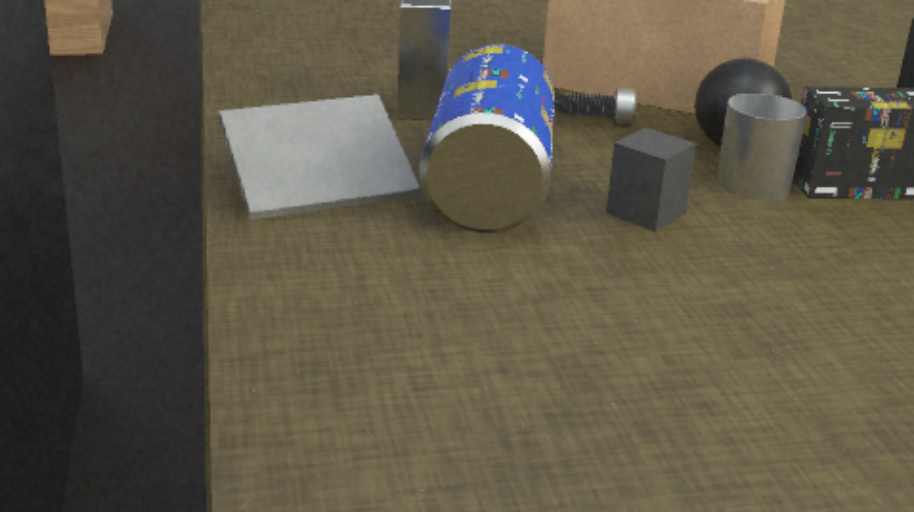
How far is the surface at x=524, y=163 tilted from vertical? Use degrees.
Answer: 0
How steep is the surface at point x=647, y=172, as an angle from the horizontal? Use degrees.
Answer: 90
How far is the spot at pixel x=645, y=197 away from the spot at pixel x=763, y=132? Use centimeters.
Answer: 8.1
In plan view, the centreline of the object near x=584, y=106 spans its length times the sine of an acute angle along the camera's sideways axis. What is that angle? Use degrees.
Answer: 88
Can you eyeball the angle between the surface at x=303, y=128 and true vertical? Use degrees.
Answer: 67
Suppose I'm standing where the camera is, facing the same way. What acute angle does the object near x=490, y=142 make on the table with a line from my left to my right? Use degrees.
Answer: 85
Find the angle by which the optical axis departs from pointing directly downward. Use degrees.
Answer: 61
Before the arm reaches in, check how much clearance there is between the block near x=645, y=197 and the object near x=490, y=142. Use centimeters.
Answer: 3.1
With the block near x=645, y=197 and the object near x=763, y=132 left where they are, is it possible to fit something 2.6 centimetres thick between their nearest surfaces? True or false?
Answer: true
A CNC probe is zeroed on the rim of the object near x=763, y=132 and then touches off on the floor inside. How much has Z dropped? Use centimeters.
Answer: 4.6
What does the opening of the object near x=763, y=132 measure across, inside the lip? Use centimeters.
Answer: 4.0
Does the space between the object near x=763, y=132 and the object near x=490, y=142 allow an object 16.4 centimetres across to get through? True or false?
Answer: false
